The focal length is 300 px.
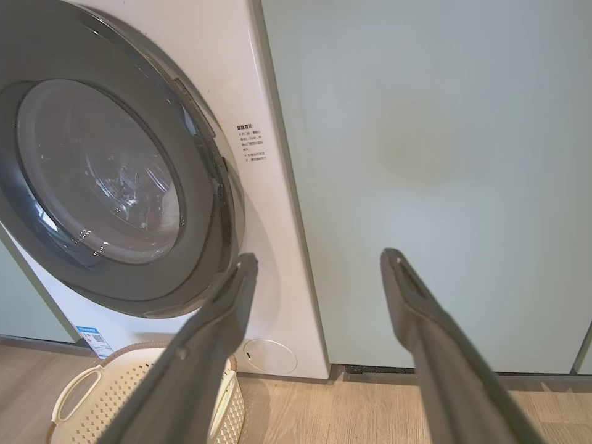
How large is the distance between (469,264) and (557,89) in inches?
9.30

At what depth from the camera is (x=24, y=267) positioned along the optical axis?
2.244ft

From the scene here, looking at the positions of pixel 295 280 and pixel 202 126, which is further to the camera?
pixel 295 280

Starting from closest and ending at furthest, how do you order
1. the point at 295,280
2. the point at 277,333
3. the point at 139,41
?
the point at 139,41, the point at 295,280, the point at 277,333

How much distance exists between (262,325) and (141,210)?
297 mm

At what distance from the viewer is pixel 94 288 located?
1.951 feet

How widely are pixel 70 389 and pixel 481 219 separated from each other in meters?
0.73

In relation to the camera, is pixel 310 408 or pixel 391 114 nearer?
pixel 391 114

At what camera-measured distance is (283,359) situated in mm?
613

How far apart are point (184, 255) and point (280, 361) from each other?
29.6cm

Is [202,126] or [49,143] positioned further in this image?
[49,143]

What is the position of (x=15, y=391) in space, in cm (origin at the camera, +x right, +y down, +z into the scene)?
(-75.7, 45.8, 82.8)

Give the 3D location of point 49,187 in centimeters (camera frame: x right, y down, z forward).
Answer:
(-43.4, -6.0, 55.2)

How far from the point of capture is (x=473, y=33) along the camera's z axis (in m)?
0.28

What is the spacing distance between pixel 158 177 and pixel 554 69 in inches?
20.81

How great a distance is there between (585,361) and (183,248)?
0.69m

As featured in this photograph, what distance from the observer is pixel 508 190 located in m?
0.34

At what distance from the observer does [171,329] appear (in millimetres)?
648

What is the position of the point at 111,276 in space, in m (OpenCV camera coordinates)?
(-0.340, 0.101, 0.579)

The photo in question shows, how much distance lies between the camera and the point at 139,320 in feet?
2.18

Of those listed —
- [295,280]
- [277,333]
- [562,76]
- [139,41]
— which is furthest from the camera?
[277,333]

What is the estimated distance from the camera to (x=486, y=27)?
0.899 ft

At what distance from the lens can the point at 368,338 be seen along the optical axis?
526 millimetres
